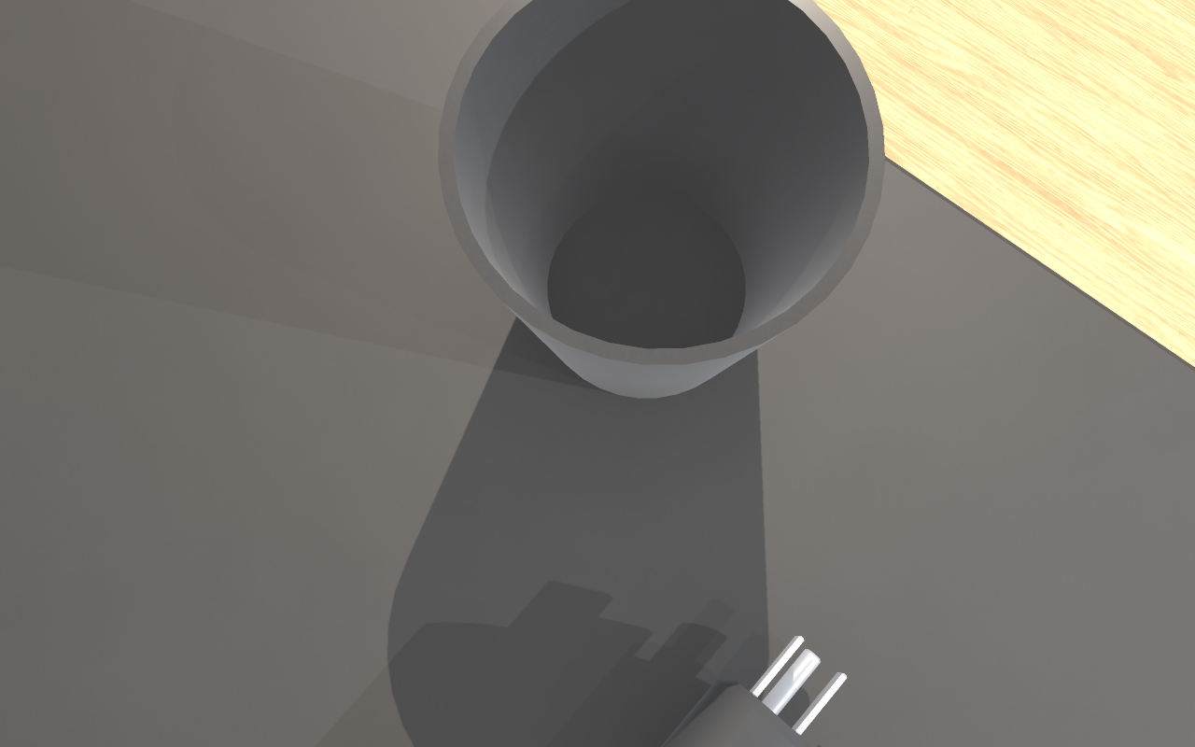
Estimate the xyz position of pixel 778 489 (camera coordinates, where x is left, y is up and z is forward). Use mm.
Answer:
(-47, -30, 313)

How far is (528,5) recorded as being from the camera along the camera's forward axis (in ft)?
0.76

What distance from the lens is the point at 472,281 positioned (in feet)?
1.07

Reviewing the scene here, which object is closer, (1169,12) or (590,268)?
(590,268)

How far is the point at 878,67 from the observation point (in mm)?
1111

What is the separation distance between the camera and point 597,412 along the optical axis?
31.7cm

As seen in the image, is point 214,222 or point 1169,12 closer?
point 214,222

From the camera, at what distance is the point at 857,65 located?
229 millimetres

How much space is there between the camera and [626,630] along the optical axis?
306mm

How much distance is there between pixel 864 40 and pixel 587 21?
933mm

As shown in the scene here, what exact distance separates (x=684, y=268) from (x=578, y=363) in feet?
0.24

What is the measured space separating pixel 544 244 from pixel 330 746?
0.14m

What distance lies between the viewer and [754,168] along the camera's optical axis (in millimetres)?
287

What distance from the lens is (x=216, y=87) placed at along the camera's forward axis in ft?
1.11

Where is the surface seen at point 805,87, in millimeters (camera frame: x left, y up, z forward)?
(-42, 58, 247)

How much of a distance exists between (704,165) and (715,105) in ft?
0.09

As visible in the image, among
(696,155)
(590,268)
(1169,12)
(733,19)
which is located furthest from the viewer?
(1169,12)

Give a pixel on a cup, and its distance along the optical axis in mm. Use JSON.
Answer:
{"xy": [660, 176], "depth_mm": 316}
